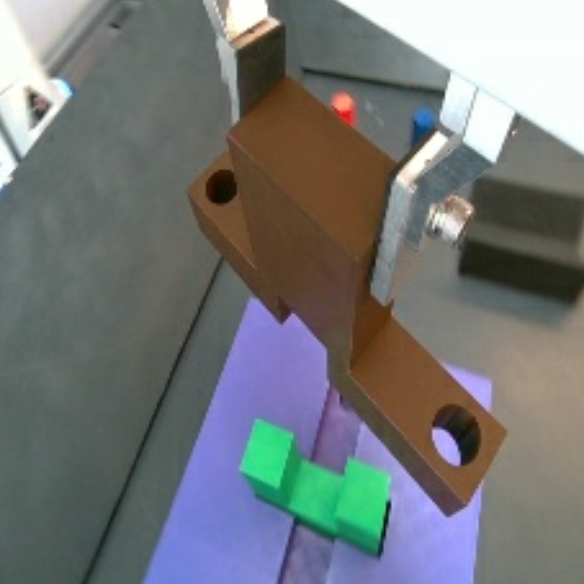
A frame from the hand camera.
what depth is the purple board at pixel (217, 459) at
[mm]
344
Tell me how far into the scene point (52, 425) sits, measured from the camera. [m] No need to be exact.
0.36
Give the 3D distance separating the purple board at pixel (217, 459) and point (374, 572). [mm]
142
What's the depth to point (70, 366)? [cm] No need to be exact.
38
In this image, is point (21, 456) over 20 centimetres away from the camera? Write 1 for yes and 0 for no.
1
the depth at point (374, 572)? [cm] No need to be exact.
29
